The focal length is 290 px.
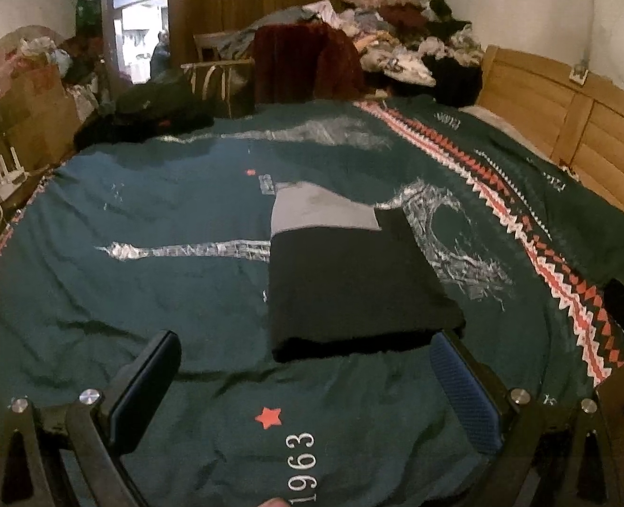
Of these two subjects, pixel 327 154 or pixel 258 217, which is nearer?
pixel 258 217

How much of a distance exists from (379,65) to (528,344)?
4.935ft

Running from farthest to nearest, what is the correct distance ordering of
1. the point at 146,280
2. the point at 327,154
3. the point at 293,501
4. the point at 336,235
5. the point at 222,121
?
the point at 222,121 > the point at 327,154 > the point at 336,235 > the point at 146,280 > the point at 293,501

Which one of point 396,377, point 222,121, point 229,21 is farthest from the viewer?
point 229,21

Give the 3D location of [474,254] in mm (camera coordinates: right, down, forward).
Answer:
(299, 2, 476)

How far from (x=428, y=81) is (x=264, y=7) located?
1.16 metres

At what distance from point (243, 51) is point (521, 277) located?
5.180 feet

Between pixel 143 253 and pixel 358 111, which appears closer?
pixel 143 253

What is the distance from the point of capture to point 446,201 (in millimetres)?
586

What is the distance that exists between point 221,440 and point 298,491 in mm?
95

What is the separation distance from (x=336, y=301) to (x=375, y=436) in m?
0.18

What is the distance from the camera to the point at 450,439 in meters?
0.25

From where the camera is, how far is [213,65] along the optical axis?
914mm

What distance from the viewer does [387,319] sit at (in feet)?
1.18

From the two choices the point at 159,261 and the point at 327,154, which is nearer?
the point at 159,261

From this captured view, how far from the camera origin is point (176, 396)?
27.2 centimetres

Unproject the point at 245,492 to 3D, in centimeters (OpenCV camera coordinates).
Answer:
(-6.2, 23.3, 20.7)

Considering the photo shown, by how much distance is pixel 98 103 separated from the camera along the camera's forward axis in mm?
1511

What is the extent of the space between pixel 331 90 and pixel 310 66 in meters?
0.17

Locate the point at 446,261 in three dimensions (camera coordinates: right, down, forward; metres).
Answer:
(0.233, 0.013, 0.469)

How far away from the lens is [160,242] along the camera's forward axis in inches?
18.21

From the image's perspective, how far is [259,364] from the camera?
0.32 meters

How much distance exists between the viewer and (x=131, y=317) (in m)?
0.34
